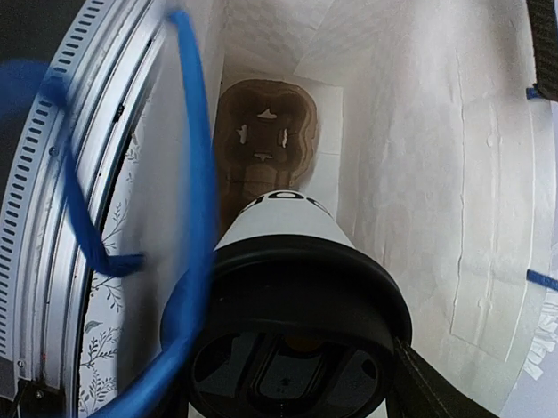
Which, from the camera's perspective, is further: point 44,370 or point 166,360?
point 44,370

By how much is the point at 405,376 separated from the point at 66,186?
0.350 meters

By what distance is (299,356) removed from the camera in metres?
0.078

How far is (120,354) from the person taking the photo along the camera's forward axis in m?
0.307

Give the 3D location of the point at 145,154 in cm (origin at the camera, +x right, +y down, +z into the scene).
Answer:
(-14.8, -6.0, 31.1)

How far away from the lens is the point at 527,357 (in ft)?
0.845

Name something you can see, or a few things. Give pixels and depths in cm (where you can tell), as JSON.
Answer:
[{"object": "black lid", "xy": [290, 350], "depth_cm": 7.7}, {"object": "brown cardboard holder", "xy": [263, 147]}]

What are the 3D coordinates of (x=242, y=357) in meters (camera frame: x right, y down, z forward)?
(-0.010, 0.041, 0.077)

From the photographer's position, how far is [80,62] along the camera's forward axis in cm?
27.5

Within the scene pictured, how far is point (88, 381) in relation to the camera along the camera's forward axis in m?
0.292

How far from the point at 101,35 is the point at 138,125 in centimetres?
13.1

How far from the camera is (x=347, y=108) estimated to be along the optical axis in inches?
15.34

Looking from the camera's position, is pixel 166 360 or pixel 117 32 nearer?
pixel 166 360

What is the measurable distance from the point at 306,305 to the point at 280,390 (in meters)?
0.035

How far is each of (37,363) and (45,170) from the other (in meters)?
0.245

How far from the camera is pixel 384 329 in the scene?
80 millimetres

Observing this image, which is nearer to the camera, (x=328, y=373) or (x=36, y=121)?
(x=328, y=373)

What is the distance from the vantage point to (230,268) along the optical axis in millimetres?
81
